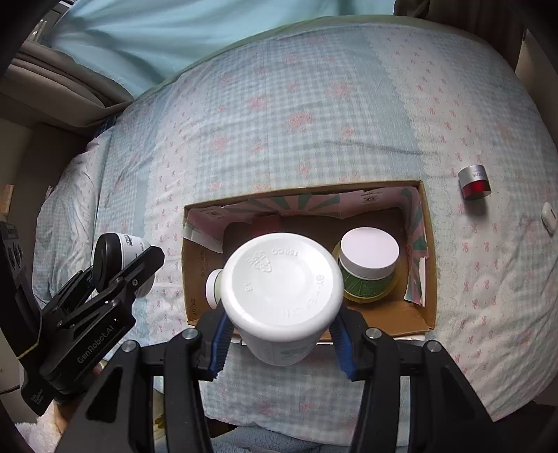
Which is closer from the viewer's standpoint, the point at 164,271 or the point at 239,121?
the point at 239,121

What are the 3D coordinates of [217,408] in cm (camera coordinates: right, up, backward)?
(-13.1, -36.3, -33.6)

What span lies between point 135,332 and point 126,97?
1.09 metres

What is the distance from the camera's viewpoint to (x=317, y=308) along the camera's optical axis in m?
0.08

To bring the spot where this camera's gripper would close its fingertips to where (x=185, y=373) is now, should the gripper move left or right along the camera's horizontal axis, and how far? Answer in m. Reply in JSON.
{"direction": "left", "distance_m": 0.031}

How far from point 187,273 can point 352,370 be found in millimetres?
270

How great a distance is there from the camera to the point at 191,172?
418mm

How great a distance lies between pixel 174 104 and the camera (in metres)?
0.48

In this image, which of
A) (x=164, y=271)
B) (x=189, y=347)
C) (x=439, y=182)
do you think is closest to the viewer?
(x=189, y=347)

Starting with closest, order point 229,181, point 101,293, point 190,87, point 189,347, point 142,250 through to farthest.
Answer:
point 189,347, point 101,293, point 142,250, point 229,181, point 190,87

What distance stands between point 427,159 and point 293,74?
1.050 feet

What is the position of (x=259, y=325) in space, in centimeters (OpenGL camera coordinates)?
(-0.7, -3.2, -7.3)

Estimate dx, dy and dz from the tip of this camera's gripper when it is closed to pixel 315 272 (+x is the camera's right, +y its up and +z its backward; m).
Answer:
(0.013, 0.023, 0.044)

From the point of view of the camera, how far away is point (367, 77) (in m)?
0.30

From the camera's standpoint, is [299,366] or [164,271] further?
[164,271]

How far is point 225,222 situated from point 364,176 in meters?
0.24

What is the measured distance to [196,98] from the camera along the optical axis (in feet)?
1.48

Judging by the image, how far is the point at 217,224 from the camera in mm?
343

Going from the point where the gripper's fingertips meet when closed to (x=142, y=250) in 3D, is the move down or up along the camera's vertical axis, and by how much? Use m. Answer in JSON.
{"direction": "up", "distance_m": 0.027}

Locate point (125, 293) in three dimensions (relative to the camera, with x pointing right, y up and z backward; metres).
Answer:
(-0.099, -0.035, -0.107)

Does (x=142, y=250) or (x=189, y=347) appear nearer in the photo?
(x=189, y=347)

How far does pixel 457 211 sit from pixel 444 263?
0.276 feet

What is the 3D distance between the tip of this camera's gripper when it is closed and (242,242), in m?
0.23

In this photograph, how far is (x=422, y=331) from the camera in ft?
0.57

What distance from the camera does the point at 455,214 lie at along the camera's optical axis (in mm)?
246

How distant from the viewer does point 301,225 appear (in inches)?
12.70

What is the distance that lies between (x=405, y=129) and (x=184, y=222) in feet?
1.25
